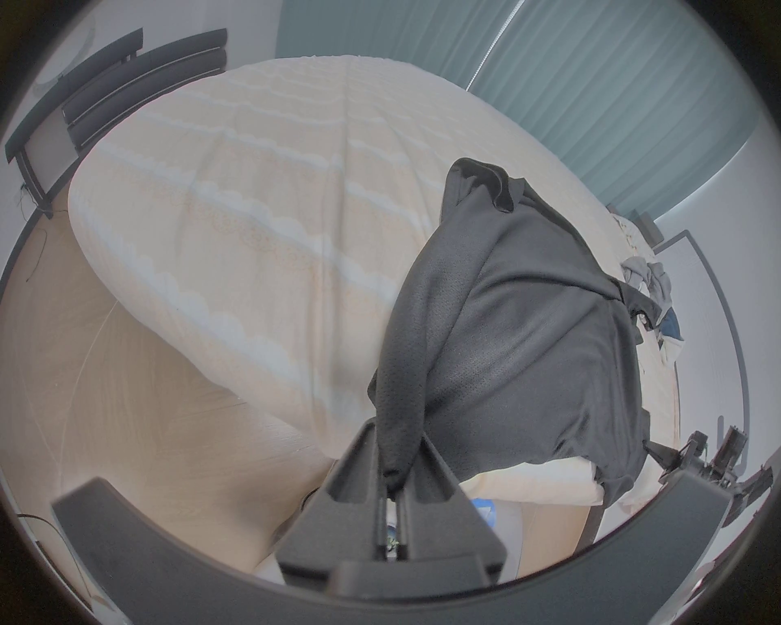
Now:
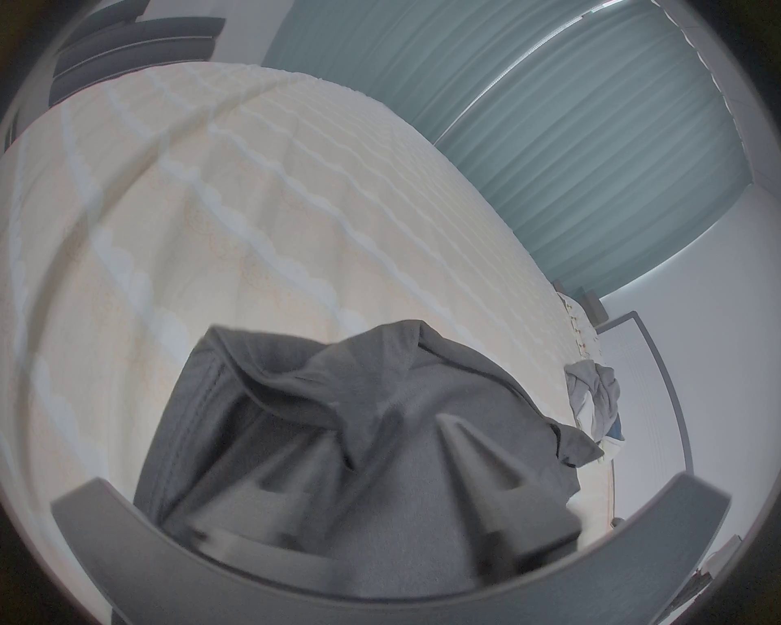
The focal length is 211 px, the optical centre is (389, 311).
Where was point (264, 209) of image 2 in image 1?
[425, 136]
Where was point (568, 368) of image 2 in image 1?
[623, 263]
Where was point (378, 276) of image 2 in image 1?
hidden
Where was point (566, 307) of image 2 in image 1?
[621, 226]
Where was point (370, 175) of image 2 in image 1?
[451, 120]
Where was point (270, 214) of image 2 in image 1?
[429, 138]
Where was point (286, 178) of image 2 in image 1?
[420, 123]
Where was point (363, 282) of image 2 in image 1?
hidden
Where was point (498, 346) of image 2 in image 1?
hidden
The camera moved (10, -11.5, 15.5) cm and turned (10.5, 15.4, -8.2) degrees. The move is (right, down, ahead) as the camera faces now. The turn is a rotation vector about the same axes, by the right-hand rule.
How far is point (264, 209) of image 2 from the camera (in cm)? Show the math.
Match in image 1: (425, 136)
Lens distortion: too large to triangulate
Estimated depth ≈ 13.0 cm
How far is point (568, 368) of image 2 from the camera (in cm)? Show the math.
Match in image 1: (623, 263)
Lens distortion: too large to triangulate
Estimated depth ≈ 45.3 cm
